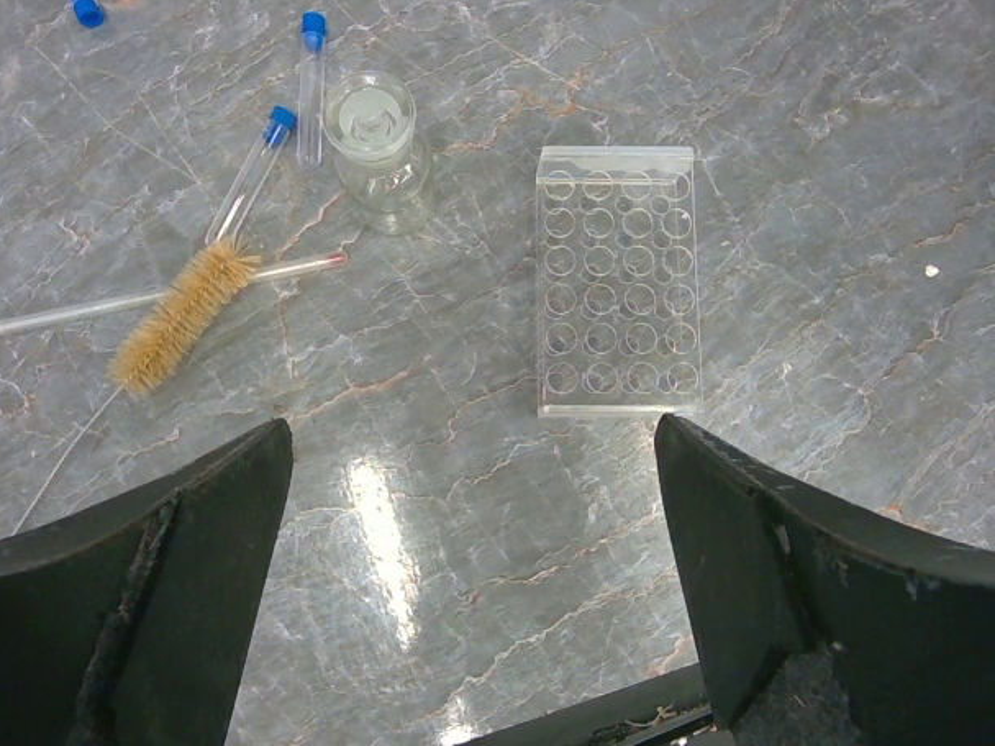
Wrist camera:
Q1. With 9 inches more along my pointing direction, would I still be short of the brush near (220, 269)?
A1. No

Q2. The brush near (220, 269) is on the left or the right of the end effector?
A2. The brush near (220, 269)? left.

